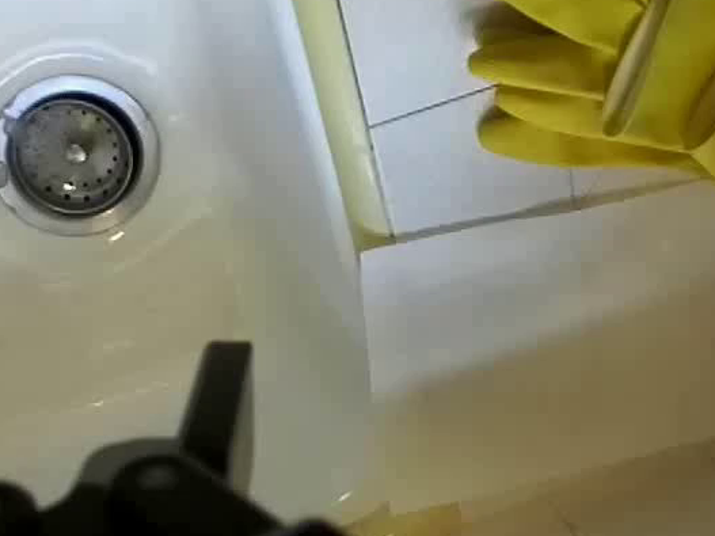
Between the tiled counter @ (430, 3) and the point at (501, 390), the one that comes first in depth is the tiled counter @ (430, 3).
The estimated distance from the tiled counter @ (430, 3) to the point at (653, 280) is 9.1 inches.
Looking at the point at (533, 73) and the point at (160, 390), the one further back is the point at (160, 390).
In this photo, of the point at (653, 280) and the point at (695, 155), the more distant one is the point at (653, 280).
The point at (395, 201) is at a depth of 21.8 inches.
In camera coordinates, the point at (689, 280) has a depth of 24.7 inches.
